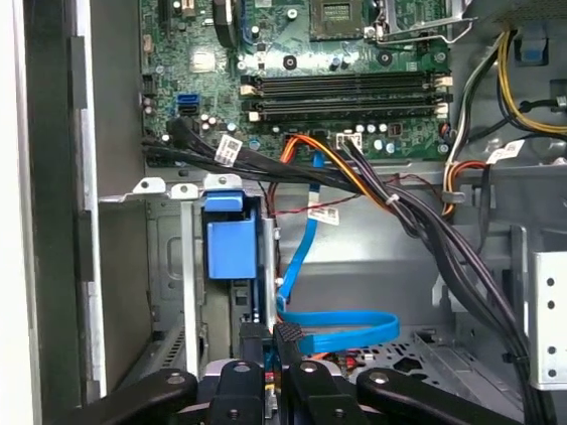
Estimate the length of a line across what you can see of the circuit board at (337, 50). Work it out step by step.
Physical size: about 24.4 cm
Endpoints: (142, 50), (447, 50)
Apparent size = 447 - 142 = 305 px
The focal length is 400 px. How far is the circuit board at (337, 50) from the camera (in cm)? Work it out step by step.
Depth = focal length * physical size / apparent size = 400 * 24.4 / 305 = 32.0 cm
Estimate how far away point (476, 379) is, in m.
0.257
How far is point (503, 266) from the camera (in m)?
0.317
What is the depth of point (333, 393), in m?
0.101
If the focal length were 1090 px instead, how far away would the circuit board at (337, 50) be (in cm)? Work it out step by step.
Depth = focal length * physical size / apparent size = 1090 * 24.4 / 305 = 87.2 cm
